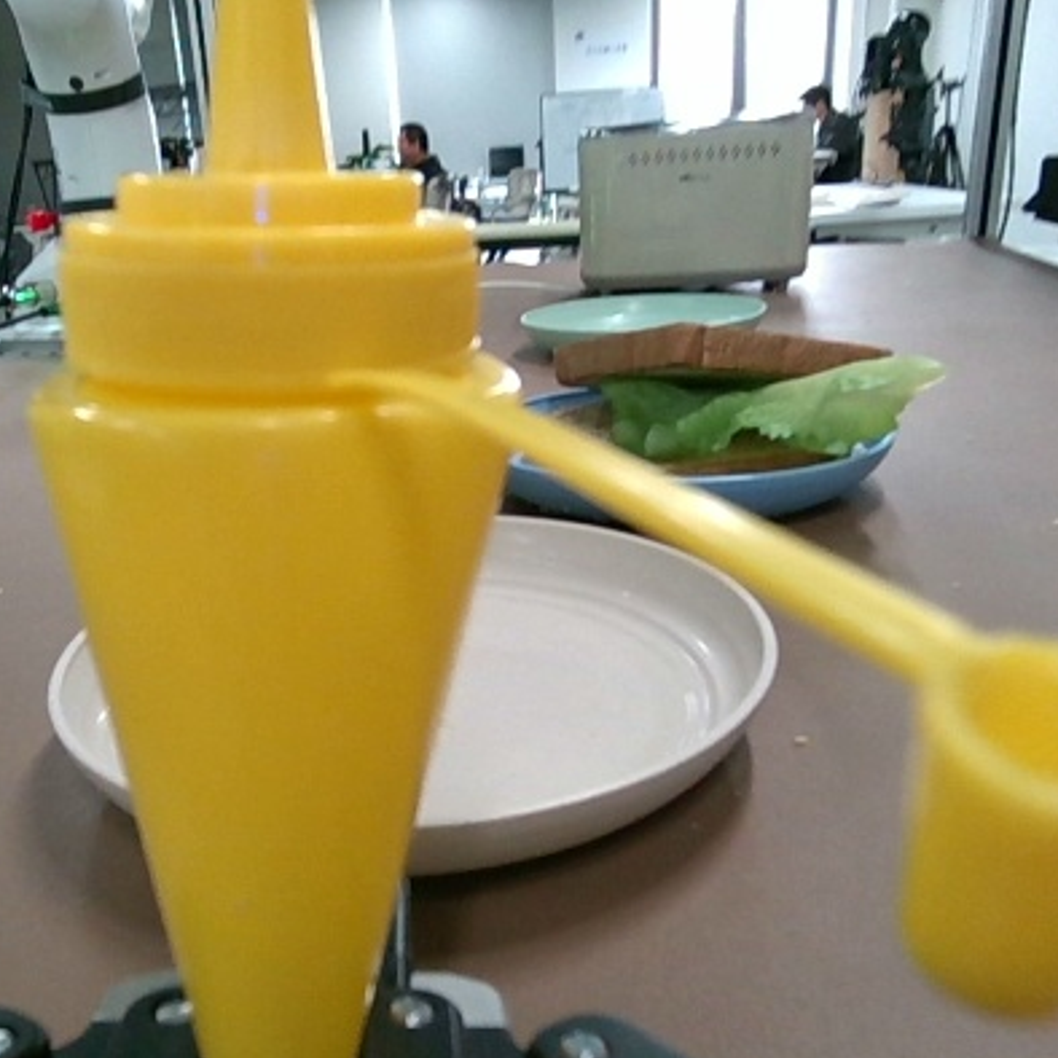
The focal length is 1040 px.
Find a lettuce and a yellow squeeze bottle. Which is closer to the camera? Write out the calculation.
Lettuce: pixel (836, 409), depth ≈ 40.3 cm
Yellow squeeze bottle: pixel (275, 530), depth ≈ 9.1 cm
Comparison: 9.1 < 40.3
Closer: yellow squeeze bottle
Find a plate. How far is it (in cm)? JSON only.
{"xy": [616, 661], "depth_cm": 30.7}
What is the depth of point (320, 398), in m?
0.090
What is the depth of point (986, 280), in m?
1.067
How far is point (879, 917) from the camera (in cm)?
20.7
